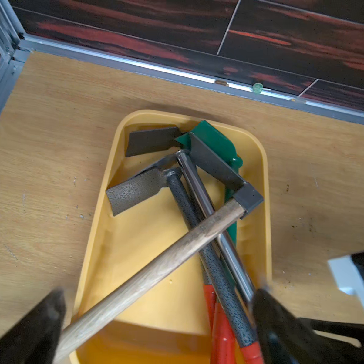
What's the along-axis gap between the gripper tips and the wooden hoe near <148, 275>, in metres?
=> 0.096 m.
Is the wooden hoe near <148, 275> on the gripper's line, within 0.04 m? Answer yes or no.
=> No.
